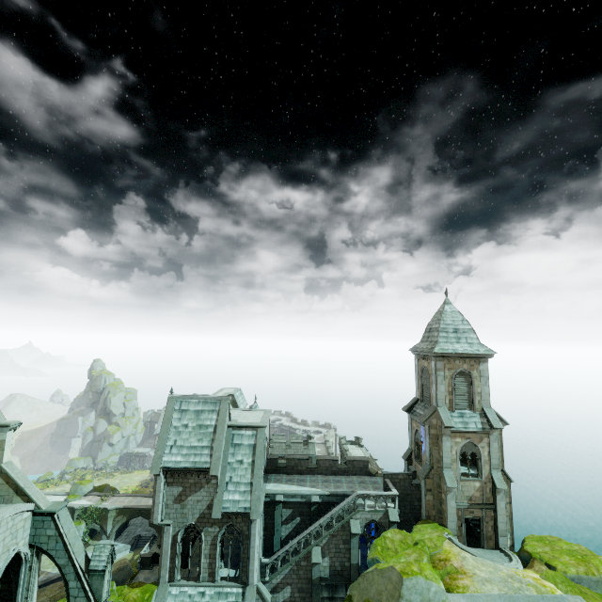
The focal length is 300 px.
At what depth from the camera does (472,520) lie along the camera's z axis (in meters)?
28.1

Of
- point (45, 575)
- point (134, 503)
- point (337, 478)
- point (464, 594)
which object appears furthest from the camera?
point (134, 503)

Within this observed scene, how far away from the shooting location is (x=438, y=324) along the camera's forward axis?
96.2ft

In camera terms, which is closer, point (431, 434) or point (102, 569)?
point (102, 569)

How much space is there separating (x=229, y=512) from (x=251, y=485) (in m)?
2.40

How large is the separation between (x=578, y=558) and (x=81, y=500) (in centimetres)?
6336

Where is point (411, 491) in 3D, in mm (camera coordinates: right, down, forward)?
(10327, 17798, 28125)

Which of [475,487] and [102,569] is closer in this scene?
[102,569]

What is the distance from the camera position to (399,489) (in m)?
28.1

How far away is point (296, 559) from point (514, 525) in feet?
275

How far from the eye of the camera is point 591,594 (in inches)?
736

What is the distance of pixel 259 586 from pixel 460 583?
15360mm

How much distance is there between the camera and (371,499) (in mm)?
26750

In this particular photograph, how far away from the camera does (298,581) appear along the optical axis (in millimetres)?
24625

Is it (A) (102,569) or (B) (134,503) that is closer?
(A) (102,569)

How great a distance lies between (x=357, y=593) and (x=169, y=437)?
17816 mm

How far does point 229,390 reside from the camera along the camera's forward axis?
5309cm

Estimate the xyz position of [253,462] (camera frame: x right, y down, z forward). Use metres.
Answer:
(-4.15, 14.10, 26.31)

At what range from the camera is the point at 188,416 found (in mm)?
26781

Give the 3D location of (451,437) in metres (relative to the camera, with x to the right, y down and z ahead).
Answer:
(13.00, 11.86, 26.08)

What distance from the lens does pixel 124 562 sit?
32500 mm

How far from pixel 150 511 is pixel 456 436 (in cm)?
4762

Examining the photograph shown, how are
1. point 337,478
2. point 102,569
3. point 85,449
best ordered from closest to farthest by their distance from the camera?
point 102,569 → point 337,478 → point 85,449
